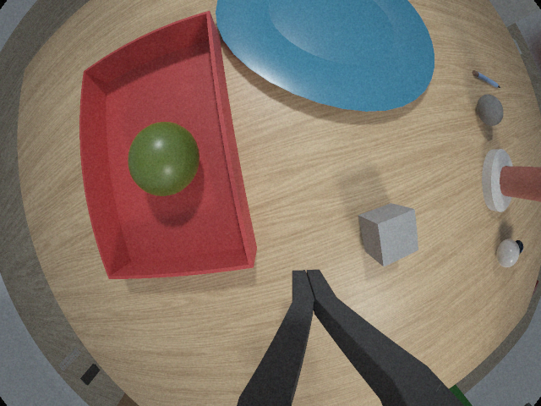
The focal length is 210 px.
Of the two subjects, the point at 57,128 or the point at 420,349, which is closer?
the point at 57,128

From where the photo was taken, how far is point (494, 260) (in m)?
0.19

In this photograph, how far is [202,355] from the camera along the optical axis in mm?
201

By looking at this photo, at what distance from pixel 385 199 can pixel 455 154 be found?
4.75 inches

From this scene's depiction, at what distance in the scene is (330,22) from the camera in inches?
5.87

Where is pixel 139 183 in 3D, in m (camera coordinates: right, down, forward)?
(-0.089, -0.014, 0.122)

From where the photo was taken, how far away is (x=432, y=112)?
0.539 feet

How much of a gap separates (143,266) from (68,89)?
273 millimetres

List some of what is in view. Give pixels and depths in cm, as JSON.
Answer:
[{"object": "plate", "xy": [333, 48], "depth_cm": 15.4}, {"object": "cube", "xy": [389, 233], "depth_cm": 14.2}, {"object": "tray", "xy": [139, 100], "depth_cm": 16.0}, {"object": "ball", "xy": [163, 158], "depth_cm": 11.6}]

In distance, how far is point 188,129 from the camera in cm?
16.5

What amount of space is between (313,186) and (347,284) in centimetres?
10.5

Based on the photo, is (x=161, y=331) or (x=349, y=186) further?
(x=161, y=331)

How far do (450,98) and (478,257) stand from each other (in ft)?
0.75

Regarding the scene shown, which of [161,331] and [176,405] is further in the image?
[176,405]

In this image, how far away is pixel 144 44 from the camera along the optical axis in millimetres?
126

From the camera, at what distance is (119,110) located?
161 millimetres

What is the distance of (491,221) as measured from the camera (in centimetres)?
18.1

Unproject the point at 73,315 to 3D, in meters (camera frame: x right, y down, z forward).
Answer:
(-0.342, 0.195, 0.201)
